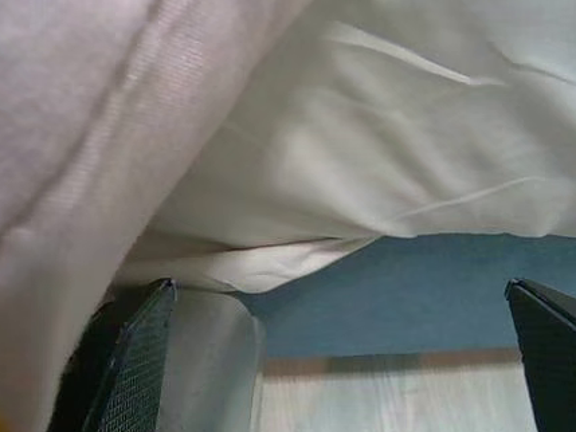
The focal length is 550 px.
Comparing pixel (521, 94) with pixel (194, 26), the nearer to the camera is pixel (194, 26).
The depth of pixel (516, 85) is 187 mm.
From the lens, pixel (545, 431) is about 92 mm away.
